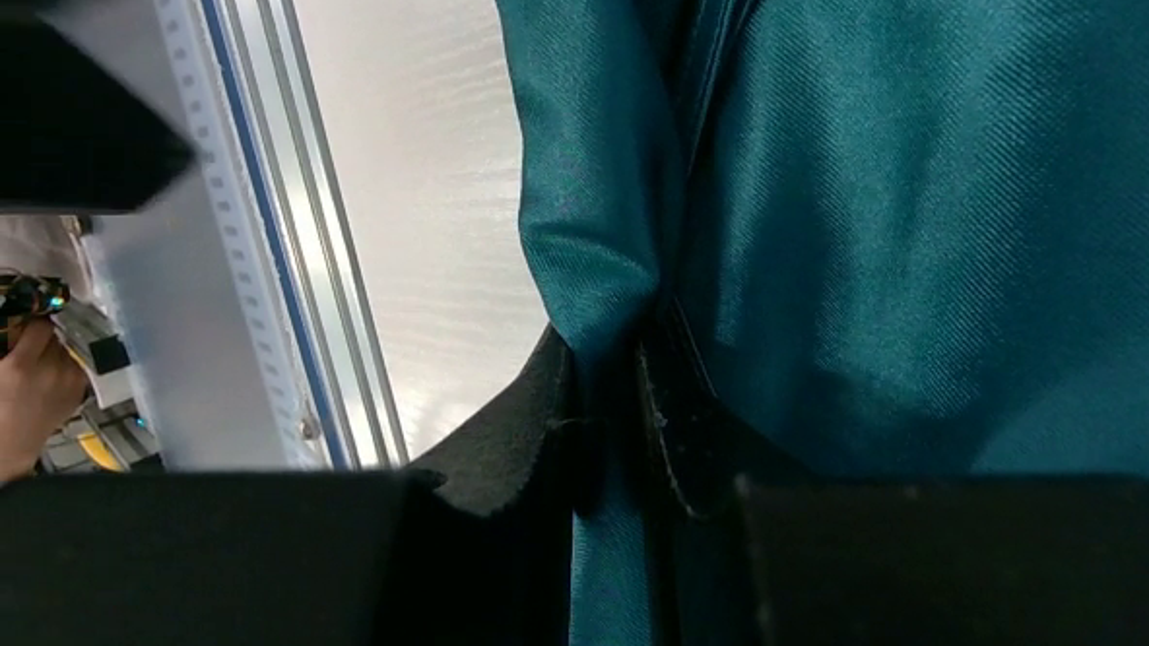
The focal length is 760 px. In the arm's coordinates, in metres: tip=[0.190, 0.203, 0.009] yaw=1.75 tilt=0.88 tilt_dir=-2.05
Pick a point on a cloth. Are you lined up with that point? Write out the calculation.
Cloth: pixel (874, 47)
Spot straight below the gripper: (638, 324)
Gap right in the image ≈ 0.045 m
Gap up in the image ≈ 0.060 m
Image right, in the arm's axes = (cos(yaw), sin(yaw)) = (cos(1.75), sin(1.75)) = (-0.178, 0.984)
Image up, in the arm's axes = (-sin(yaw), cos(yaw)) = (-0.984, -0.178)
Move = gap right * image right + gap up * image up = 0.045 * (-0.178, 0.984) + 0.060 * (-0.984, -0.178) = (-0.067, 0.034) m
Target = tip + move = (0.190, 0.203) + (-0.067, 0.034) = (0.123, 0.237) m
Length of the move = sqrt((-0.067)^2 + 0.034^2) = 0.075 m
Lined up (within 0.02 m)? 0.075 >= 0.02, so no
